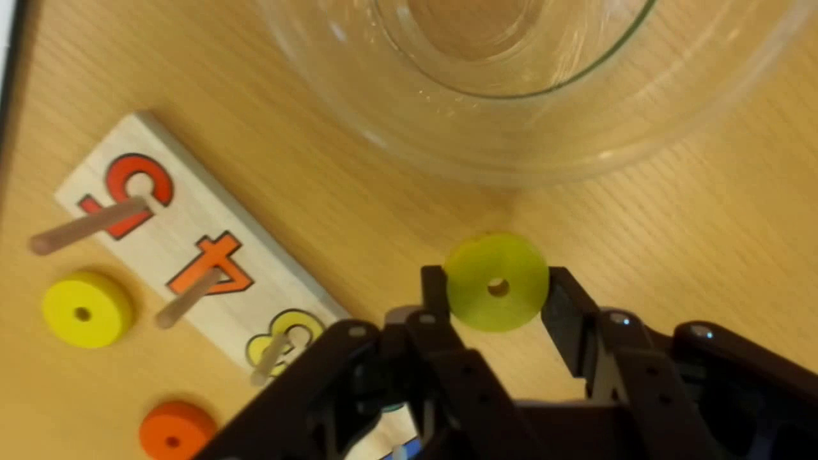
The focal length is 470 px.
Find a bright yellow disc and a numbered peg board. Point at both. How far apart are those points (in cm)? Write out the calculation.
Bright yellow disc: pixel (92, 300), depth ≈ 21.2 cm
Numbered peg board: pixel (262, 292), depth ≈ 20.6 cm
Gap across the image ≈ 7.9 cm
Depth gap = 21.2 − 20.6 = 0.6 cm
Total distance = √(gap across the image² + depth gap²) = √(7.9² + 0.6²) = 7.9 cm
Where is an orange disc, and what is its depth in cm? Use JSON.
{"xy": [176, 422], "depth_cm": 23.5}
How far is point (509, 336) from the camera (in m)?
0.221
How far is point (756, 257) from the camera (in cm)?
19.8
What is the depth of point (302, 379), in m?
0.100
